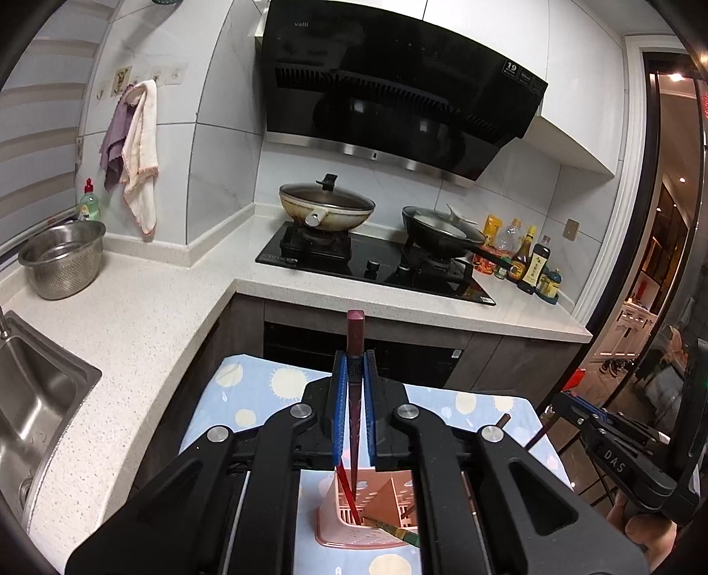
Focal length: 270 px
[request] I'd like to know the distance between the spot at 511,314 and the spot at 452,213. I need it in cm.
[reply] 40
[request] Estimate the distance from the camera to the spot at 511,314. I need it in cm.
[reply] 79
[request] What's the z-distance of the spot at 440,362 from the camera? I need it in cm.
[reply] 79
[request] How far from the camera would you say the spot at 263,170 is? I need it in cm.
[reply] 104
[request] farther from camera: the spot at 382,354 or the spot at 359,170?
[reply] spot at 359,170
